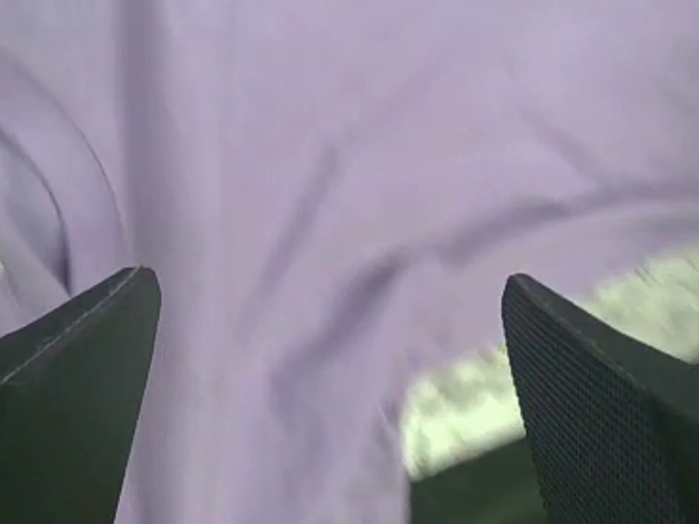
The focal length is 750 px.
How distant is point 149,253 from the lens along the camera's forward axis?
0.969 ft

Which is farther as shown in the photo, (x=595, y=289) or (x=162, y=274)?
(x=595, y=289)

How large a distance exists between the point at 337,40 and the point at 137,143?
0.094 metres

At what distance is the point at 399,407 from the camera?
1.293ft

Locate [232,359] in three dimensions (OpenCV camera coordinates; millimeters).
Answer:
(-51, 42, 331)

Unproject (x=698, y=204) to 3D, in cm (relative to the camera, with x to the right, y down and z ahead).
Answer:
(22.4, -3.8, 48.0)

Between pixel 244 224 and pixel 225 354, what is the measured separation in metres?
0.058

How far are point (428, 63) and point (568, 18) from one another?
0.299ft

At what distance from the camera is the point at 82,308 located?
0.393 feet

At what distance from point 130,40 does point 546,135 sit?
22.3 cm

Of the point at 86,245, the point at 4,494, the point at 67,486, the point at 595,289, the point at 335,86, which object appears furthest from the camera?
the point at 595,289

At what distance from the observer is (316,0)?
0.974 feet

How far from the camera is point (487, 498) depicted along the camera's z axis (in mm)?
453

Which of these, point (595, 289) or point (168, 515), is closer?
point (168, 515)

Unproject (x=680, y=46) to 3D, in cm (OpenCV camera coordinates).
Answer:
(19.2, -12.5, 42.4)

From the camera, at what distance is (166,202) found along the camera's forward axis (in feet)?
0.958

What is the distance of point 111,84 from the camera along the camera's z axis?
265 mm

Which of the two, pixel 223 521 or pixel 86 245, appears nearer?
pixel 86 245

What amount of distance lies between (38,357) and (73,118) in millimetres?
187

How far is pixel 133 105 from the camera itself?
0.272m

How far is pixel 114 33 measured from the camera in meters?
0.260

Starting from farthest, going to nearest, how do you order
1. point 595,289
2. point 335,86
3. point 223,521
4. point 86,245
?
point 595,289
point 223,521
point 335,86
point 86,245

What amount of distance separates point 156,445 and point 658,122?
0.327 m
